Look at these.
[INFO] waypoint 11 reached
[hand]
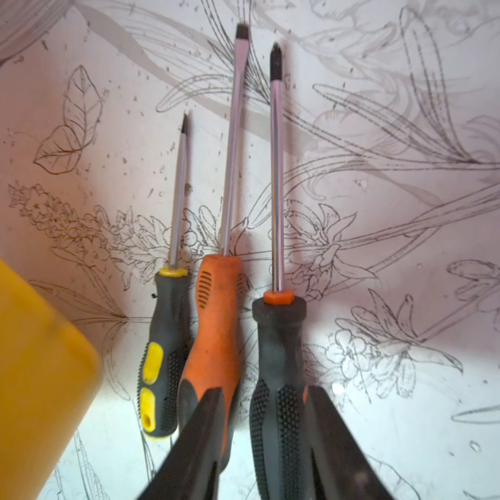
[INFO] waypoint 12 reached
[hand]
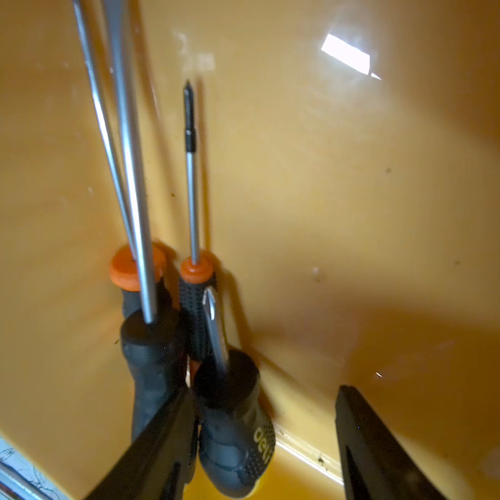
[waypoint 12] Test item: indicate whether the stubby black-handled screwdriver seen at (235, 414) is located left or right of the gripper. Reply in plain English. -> My answer: left.
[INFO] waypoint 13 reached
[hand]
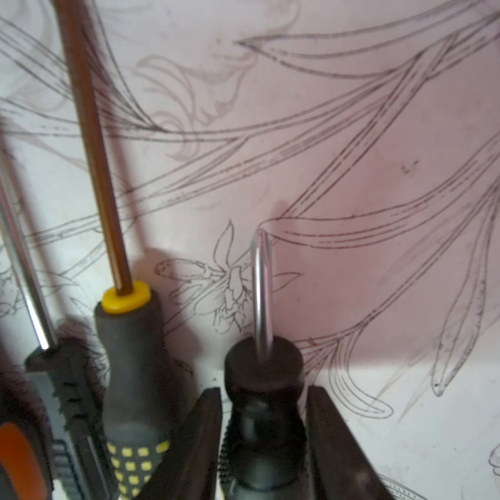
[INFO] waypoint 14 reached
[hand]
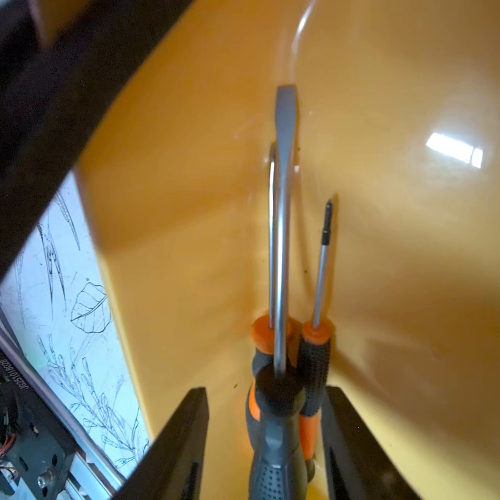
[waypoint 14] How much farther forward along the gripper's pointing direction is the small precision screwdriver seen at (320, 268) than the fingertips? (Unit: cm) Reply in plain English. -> Roughly 3.4 cm.
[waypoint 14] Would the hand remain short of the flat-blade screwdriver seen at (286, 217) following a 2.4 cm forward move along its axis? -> Yes.
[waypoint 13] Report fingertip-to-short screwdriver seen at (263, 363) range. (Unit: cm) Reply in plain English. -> It's 1.8 cm.
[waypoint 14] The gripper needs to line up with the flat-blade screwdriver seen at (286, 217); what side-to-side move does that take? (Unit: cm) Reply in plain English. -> Around 0.8 cm right.
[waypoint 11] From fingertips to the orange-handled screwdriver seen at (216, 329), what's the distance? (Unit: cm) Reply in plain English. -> roughly 4.3 cm
